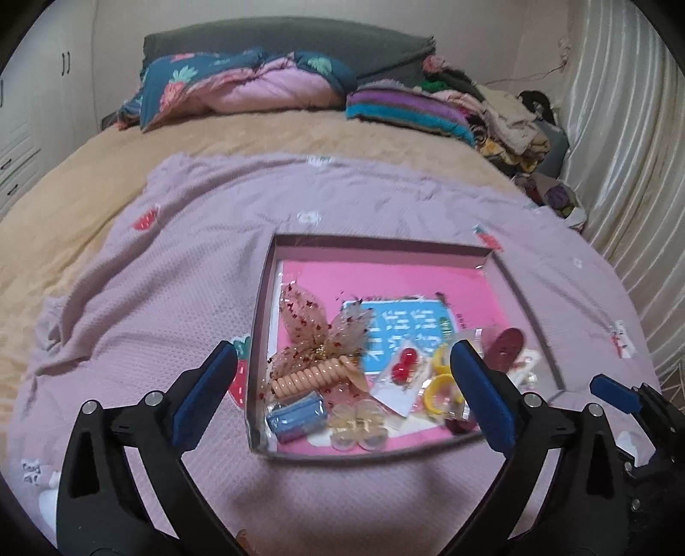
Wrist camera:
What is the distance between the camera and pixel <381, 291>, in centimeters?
29.5
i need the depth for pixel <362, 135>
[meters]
0.762
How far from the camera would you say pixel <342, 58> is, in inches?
53.1
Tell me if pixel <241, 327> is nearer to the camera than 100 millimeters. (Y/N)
N.
